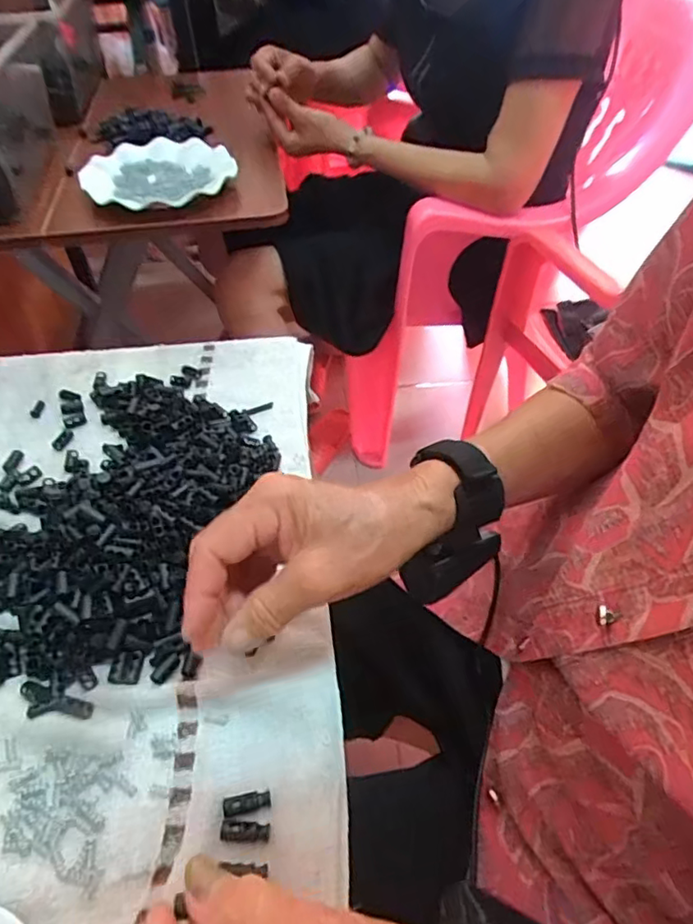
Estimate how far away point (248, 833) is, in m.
0.288
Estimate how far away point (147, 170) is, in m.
0.722
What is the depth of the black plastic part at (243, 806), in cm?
29.9
